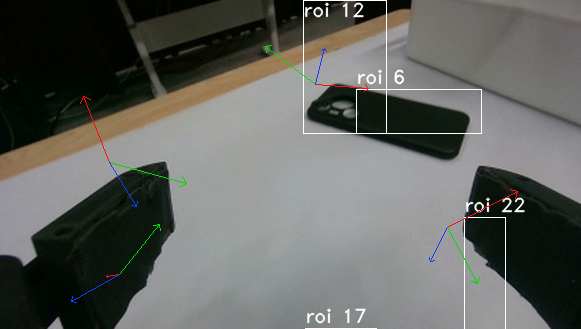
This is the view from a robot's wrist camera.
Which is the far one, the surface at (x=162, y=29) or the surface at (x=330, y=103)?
It would be the surface at (x=162, y=29).
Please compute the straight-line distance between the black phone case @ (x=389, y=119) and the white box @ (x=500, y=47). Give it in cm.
About 14.7 cm.
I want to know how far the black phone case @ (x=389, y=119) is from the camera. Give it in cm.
The camera is 31.9 cm from the black phone case @ (x=389, y=119).
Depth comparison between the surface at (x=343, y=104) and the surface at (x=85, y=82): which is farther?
The surface at (x=85, y=82) is the more distant one.
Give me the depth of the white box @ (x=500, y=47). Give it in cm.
About 32.3 cm.
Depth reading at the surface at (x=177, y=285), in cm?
Depth: 21.4 cm.
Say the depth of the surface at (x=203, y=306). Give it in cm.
20.2 cm from the camera.
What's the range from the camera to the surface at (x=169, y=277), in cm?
Its depth is about 21.9 cm.
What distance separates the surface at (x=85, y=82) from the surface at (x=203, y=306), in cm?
Straight line: 175.9 cm.
